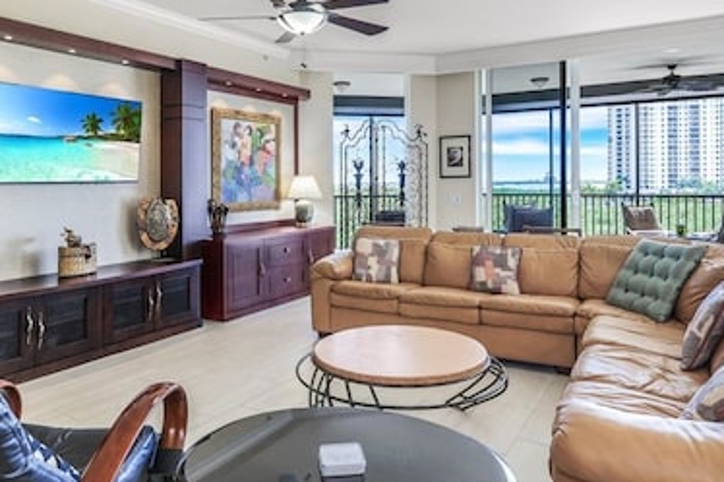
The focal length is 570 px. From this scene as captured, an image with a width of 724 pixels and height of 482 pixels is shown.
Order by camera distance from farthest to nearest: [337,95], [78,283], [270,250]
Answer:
[337,95]
[270,250]
[78,283]

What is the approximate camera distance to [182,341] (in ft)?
15.1

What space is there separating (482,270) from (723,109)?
5431 mm

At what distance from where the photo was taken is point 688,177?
302 inches

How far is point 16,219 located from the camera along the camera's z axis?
3982mm

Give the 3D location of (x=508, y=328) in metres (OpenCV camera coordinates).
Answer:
(0.99, 0.58, 3.97)

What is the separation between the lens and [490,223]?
24.1ft

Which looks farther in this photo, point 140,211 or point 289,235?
point 289,235

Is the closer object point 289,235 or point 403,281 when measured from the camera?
point 403,281

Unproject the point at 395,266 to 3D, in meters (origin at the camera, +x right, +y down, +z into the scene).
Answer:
(0.26, 0.19, 4.62)

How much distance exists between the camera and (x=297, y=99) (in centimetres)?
657

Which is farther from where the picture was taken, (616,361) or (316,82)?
(316,82)

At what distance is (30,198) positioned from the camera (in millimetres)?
4058

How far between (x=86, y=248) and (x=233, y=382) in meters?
1.59

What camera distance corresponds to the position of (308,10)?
342 centimetres

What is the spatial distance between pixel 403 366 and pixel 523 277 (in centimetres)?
198

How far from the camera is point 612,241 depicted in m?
4.21

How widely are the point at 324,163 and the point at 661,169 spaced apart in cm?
464

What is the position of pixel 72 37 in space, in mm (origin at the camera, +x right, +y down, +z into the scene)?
(-2132, -1499, 3957)

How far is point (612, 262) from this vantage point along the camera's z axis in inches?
160

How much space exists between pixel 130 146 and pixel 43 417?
7.69 feet

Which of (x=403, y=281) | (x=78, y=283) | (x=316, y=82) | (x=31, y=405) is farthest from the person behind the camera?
(x=316, y=82)

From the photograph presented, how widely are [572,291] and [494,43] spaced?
354 centimetres
